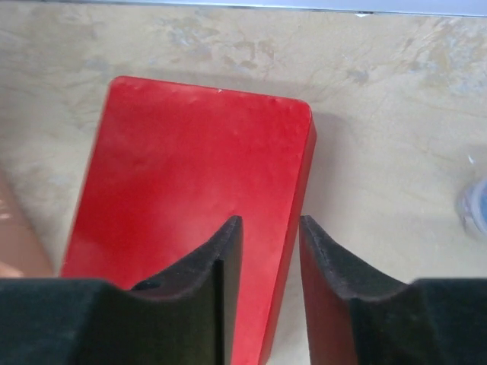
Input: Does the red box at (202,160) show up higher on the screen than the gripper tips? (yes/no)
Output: Yes
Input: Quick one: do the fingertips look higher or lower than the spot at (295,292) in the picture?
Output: Higher
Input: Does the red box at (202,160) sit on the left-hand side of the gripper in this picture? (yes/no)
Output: Yes
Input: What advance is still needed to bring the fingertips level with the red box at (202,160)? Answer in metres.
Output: ~0.118 meters
